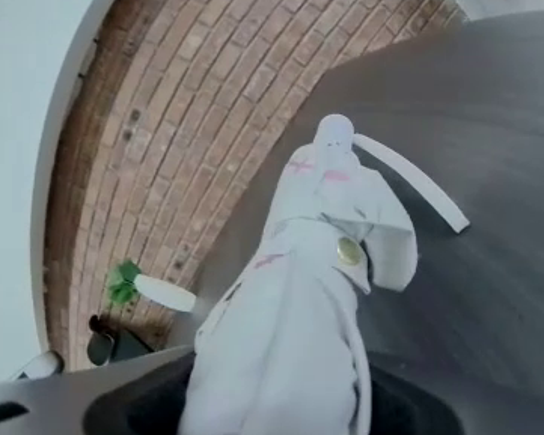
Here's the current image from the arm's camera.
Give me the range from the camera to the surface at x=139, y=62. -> approximately 58.1 cm
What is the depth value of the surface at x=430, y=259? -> approximately 14.4 cm
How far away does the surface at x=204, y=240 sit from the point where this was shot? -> approximately 86.3 cm
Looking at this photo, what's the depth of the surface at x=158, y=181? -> approximately 74.8 cm
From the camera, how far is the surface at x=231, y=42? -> approximately 59.9 cm
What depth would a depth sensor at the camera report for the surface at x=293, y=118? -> approximately 70.9 cm
